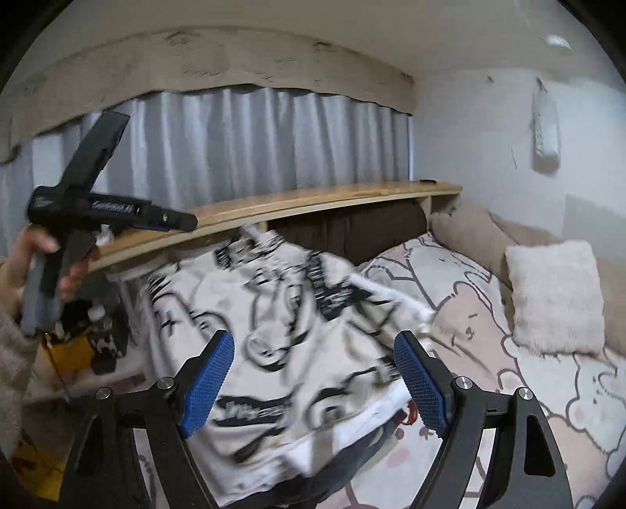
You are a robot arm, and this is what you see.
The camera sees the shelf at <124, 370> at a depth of 39.5 cm.
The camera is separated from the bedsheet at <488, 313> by 55.8 cm.
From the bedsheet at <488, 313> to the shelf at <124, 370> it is 97.2 cm.
